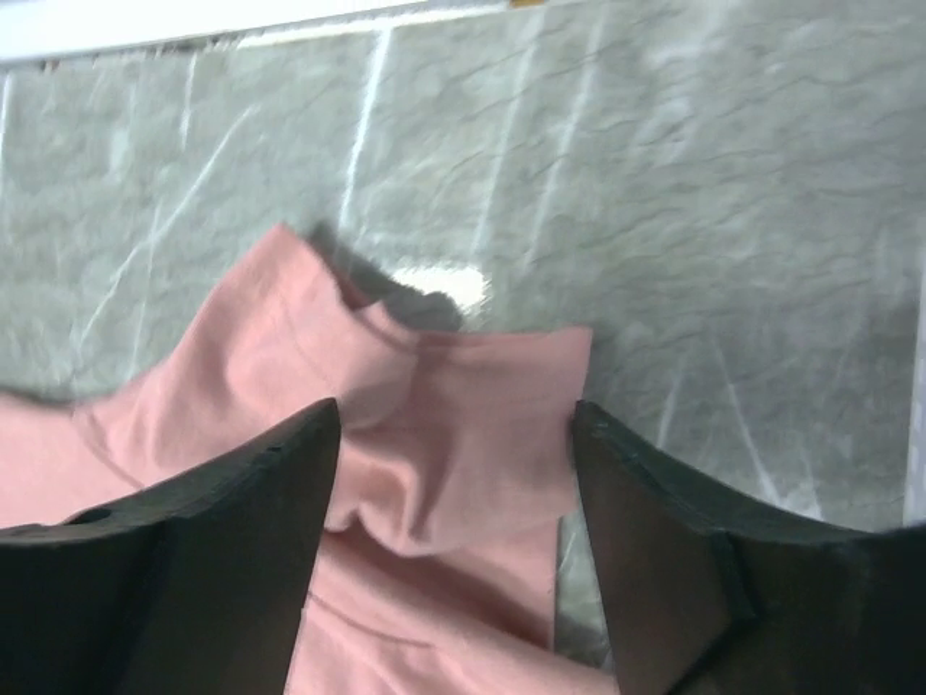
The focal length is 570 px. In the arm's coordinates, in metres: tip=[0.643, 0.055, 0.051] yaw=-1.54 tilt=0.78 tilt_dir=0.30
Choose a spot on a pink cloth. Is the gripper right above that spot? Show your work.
Pink cloth: pixel (431, 597)
Where the gripper would land: (475, 397)
Offset right in the picture ~ -0.018 m
Offset up in the picture ~ -0.073 m
Picture right, in the arm's axes = (cos(yaw), sin(yaw)) = (cos(-1.54), sin(-1.54)) = (0.031, -1.000)
Picture up, in the arm's axes = (-sin(yaw), cos(yaw)) = (1.000, 0.031)
Move = offset right * picture right + offset up * picture up = -0.018 * (0.031, -1.000) + (-0.073) * (1.000, 0.031) = (-0.074, 0.016) m
Target = tip + move = (0.643, 0.055) + (-0.074, 0.016) = (0.569, 0.071) m
Length of the move = sqrt((-0.074)**2 + 0.016**2) = 0.076 m
Lined up (within 0.02 m)? 0.076 >= 0.02, so no
